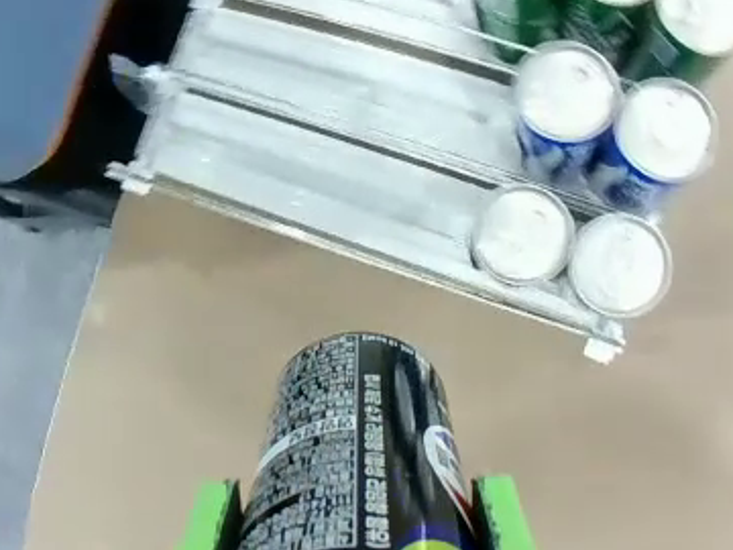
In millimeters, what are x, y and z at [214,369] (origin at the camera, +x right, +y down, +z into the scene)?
(-113, 70, 533)

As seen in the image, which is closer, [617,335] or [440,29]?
[617,335]

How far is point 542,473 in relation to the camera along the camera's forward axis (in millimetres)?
481

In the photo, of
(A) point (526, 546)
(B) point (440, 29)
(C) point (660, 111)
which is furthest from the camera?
(B) point (440, 29)

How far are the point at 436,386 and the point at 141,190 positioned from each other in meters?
0.416

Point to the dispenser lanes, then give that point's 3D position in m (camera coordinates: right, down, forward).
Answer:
(316, 141), at (-0.036, -0.095, 0.517)

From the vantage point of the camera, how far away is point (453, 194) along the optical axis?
49.5cm

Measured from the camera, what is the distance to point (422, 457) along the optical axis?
143 millimetres

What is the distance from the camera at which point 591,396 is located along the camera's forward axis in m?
0.476

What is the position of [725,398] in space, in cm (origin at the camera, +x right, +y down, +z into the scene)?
(24.7, 8.4, 45.6)

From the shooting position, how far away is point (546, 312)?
48.1 cm

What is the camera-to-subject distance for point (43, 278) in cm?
157.6

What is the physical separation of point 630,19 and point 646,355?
8.86 inches

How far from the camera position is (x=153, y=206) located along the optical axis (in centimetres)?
54.8

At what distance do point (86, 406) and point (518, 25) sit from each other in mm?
430

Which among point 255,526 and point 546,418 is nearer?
point 255,526

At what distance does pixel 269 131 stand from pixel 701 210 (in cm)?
31.1

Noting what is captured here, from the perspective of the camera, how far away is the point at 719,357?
0.459 m

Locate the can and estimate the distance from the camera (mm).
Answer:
(359, 483), 128 mm
